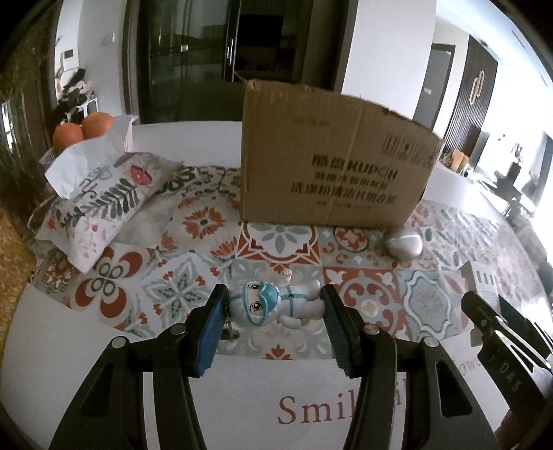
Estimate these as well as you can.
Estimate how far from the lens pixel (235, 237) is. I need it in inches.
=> 9.3 in
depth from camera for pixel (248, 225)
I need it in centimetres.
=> 25.1 cm
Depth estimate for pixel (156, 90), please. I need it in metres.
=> 1.151 m
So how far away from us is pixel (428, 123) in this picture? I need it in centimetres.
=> 225.2 cm
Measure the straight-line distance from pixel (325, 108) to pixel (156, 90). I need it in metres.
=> 1.684 m
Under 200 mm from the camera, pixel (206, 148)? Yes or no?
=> no
